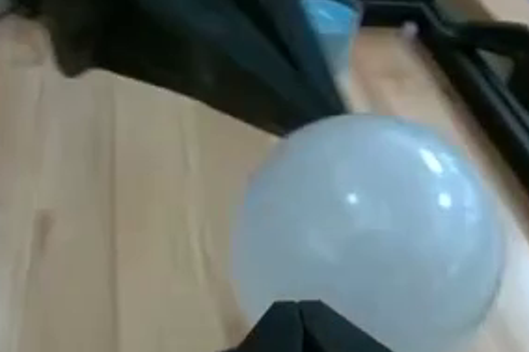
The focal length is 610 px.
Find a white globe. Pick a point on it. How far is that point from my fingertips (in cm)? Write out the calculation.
Where the fingertips would meet: pixel (314, 326), depth ≈ 10.9 cm
White globe: pixel (367, 235), depth ≈ 12.0 cm
Ahead = object depth - fingertip depth = 12.0 - 10.9 = 1.1 cm
Right of the fingertips ≈ 1.2 cm
Down from the fingertips ≈ -1.6 cm
Distance = √(ahead² + right² + down²) = √(1.1² + 1.2² + (-1.6)²) = 2.3 cm
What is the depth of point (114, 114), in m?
0.367
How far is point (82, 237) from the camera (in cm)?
29.4
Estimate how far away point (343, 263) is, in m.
0.122
